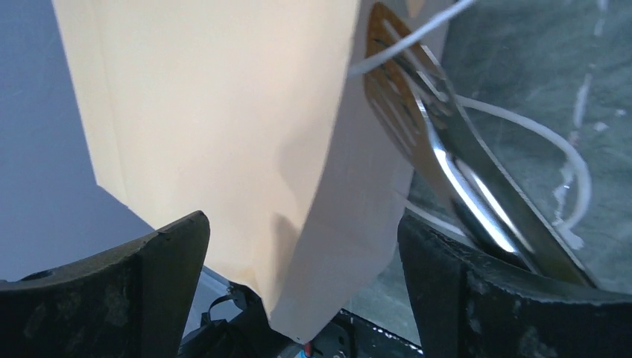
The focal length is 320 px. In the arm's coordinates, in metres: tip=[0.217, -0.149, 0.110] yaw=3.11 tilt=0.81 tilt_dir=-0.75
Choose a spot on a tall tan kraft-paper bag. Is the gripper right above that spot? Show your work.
Tall tan kraft-paper bag: at (209, 76)
Going straight down, the gripper lands at: (307, 215)
Offset right in the image ≈ -0.066 m
Offset up in the image ≈ 0.059 m
Image right, in the arm's axes = (cos(yaw), sin(yaw)) = (cos(3.11), sin(3.11)) = (-1.000, 0.032)
Image up, in the arm's axes = (-sin(yaw), cos(yaw)) = (-0.032, -1.000)
Move = offset right × image right + offset up × image up = -0.066 × (-1.000, 0.032) + 0.059 × (-0.032, -1.000) = (0.064, -0.061) m
New position = tip + move = (0.217, -0.149) + (0.064, -0.061) = (0.281, -0.210) m
Distance to move = √(0.064² + (-0.061)²) = 0.088 m
Lined up (within 0.02 m)? 0.088 ≥ 0.02, so no
